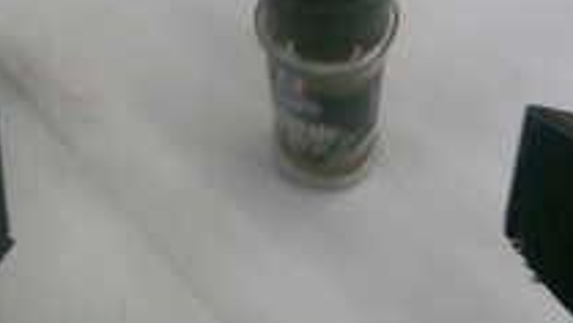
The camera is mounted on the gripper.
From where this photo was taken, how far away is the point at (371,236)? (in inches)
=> That's 8.9 inches.
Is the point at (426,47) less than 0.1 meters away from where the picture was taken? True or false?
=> False
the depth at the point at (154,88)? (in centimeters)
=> Roughly 26.2 centimeters.
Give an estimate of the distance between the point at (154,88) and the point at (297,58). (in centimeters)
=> I get 11.2 centimeters.
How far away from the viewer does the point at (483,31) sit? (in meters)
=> 0.270 meters, roughly.
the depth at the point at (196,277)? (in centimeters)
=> Estimated at 21.9 centimeters.
